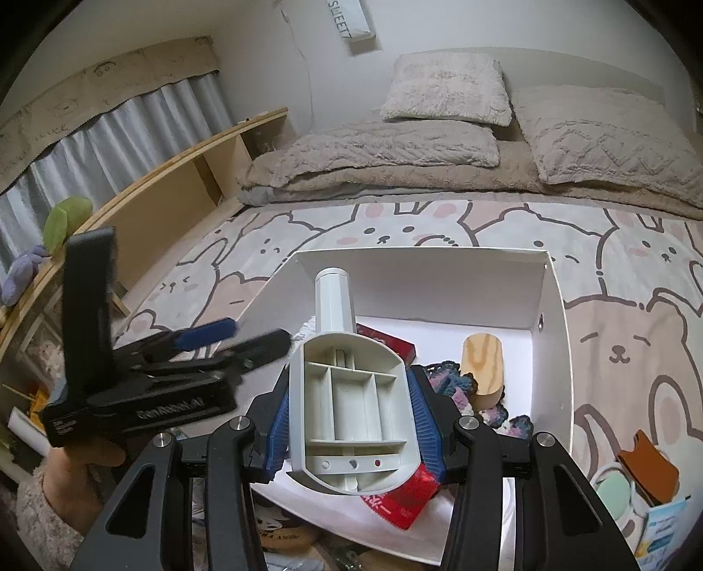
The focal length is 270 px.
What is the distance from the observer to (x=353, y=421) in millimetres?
94

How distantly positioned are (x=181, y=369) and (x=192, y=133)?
1269 mm

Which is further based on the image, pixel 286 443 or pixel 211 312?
pixel 211 312

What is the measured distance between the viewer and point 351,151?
2.193ft

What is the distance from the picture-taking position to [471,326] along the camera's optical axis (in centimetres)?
31.6

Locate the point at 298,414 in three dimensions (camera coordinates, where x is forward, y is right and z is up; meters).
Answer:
(0.084, -0.019, -0.037)

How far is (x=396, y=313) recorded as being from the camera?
1.162 feet

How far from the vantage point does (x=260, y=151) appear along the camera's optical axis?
1.166 m

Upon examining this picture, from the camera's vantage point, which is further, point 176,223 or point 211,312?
point 176,223

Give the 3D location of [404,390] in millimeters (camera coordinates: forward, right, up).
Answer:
(104, 20, -36)

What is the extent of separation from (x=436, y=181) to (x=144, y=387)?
26.97 inches

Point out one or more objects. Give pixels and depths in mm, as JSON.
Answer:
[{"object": "white plastic scoop-like holder", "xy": [352, 413], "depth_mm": 96}]

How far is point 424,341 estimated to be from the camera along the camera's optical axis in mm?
325

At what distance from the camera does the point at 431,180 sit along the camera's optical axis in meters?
0.611

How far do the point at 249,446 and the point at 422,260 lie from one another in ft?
0.828

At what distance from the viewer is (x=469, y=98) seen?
551 millimetres

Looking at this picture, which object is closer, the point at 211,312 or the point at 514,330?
the point at 514,330

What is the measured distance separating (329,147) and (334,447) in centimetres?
78.1
